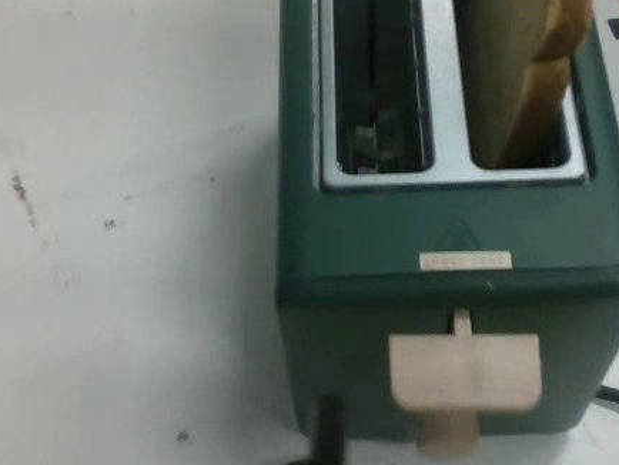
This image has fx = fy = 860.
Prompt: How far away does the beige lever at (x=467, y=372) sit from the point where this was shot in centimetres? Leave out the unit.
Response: 29.2

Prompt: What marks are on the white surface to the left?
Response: Small dark specks and smudges.

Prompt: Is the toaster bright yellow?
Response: No, it's dark green.

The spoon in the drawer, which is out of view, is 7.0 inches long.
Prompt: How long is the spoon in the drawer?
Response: 7.0 inches

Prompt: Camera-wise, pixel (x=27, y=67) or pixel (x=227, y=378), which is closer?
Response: pixel (x=227, y=378)

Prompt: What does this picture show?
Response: A dark green two-slot toaster with a beige lever stands on a white surface, with a slice of bread in its right slot.

